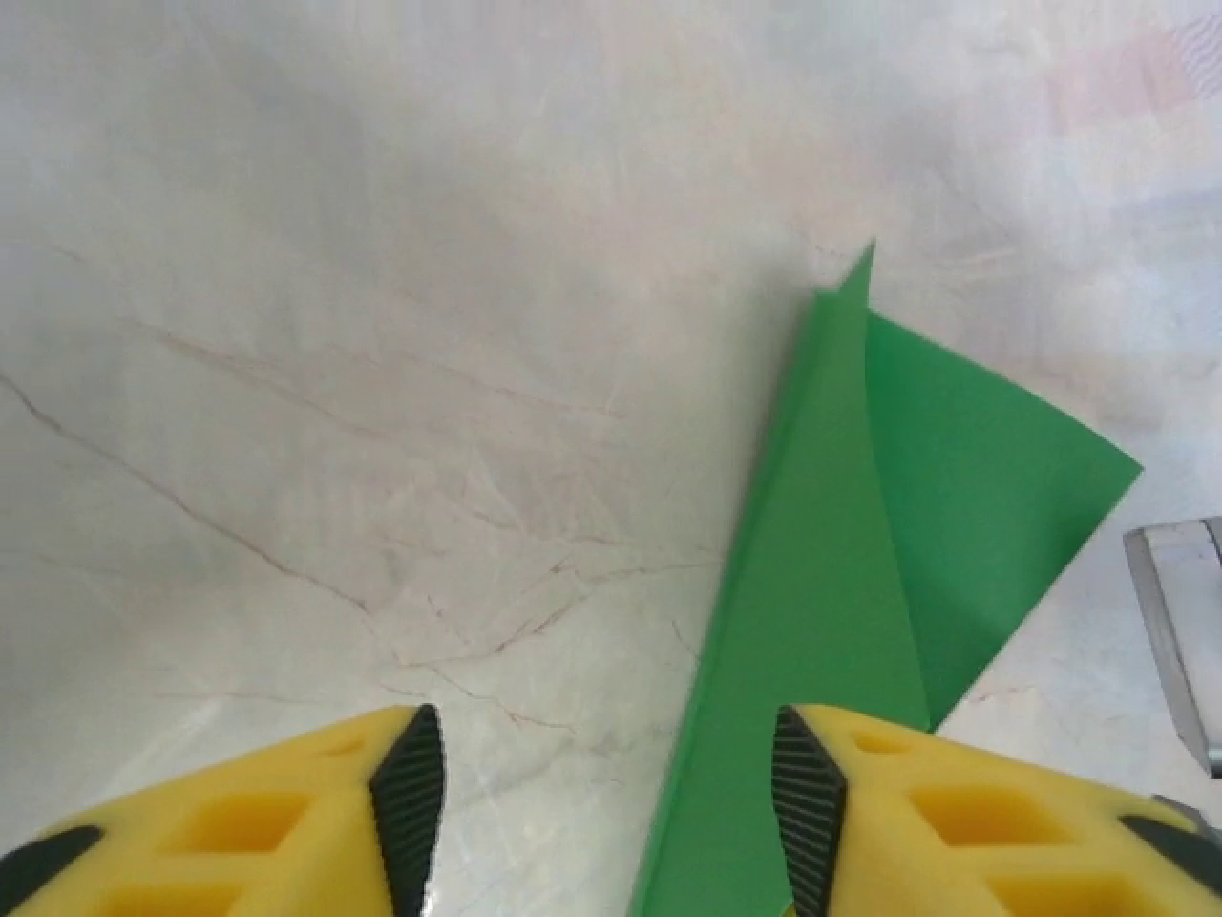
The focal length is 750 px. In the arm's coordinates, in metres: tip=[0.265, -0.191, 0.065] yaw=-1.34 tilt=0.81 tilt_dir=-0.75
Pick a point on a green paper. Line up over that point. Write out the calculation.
Green paper: pixel (863, 612)
Where the gripper would land: (418, 655)
Gap right in the picture ≈ 0.097 m
Gap up in the picture ≈ -0.003 m
Picture right, in the arm's axes = (cos(yaw), sin(yaw)) = (cos(-1.34), sin(-1.34)) = (0.229, -0.973)
Picture up, in the arm's axes = (-sin(yaw), cos(yaw)) = (0.973, 0.229)
Move = gap right · picture right + gap up · picture up = 0.097 · (0.229, -0.973) + (-0.003) · (0.973, 0.229) = (0.019, -0.095) m
Target = tip + move = (0.265, -0.191) + (0.019, -0.095) = (0.284, -0.286) m
Distance to move = √(0.019² + (-0.095)²) = 0.097 m
Lined up before moving (within 0.02 m)? 0.097 ≥ 0.02, so no
